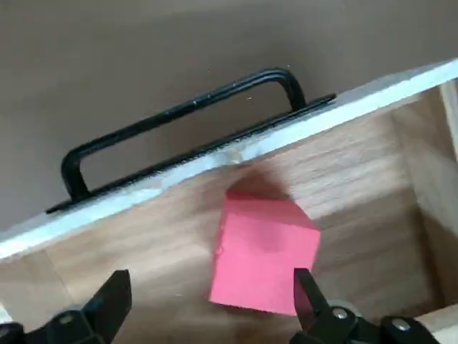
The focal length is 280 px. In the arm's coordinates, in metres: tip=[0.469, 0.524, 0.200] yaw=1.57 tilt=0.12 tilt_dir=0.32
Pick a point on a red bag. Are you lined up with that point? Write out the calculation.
Red bag: pixel (261, 248)
Where the gripper would land: (215, 254)
Offset right in the image ≈ 0.029 m
Offset up in the image ≈ 0.005 m
Image right, in the arm's axes = (cos(yaw), sin(yaw)) = (cos(1.57), sin(1.57)) = (0.001, 1.000)
Image up, in the arm's axes = (-sin(yaw), cos(yaw)) = (-1.000, 0.001)
Move = offset right * image right + offset up * image up = 0.029 * (0.001, 1.000) + 0.005 * (-1.000, 0.001) = (-0.005, 0.029) m
New position = tip + move = (0.469, 0.524) + (-0.005, 0.029) = (0.464, 0.553) m
Distance to move = sqrt((-0.005)^2 + 0.029^2) = 0.029 m
Lined up (within 0.02 m)? 0.029 >= 0.02, so no
